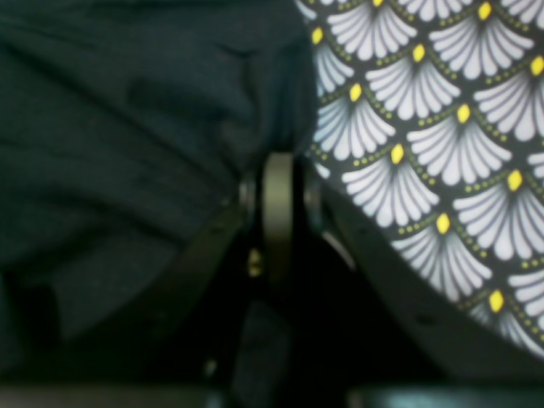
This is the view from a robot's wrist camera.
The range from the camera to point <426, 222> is 11 cm.
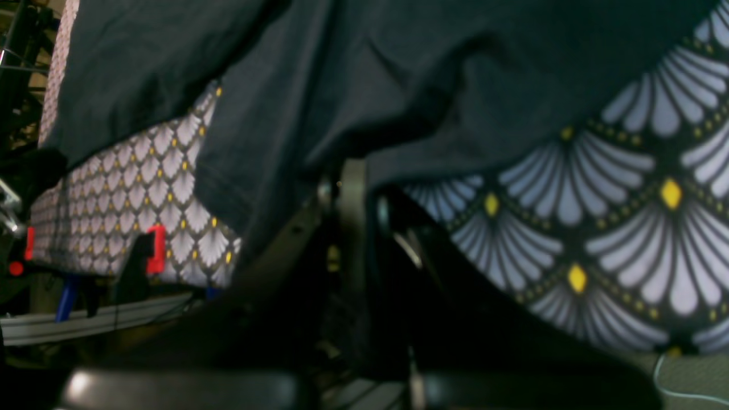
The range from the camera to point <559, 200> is 9 cm.
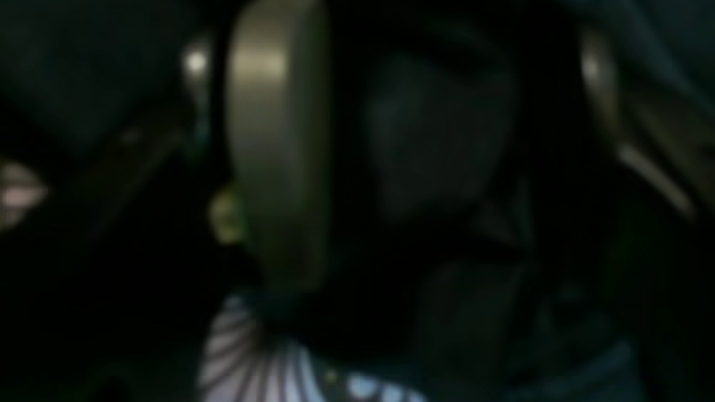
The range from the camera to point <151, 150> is 8 cm.
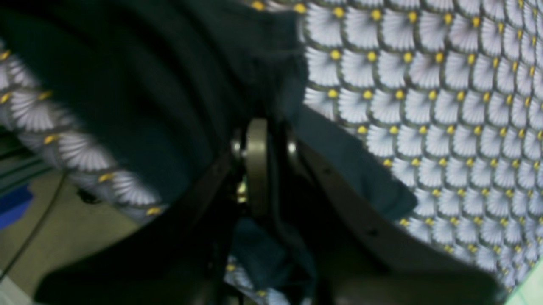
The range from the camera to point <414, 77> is 18 cm.
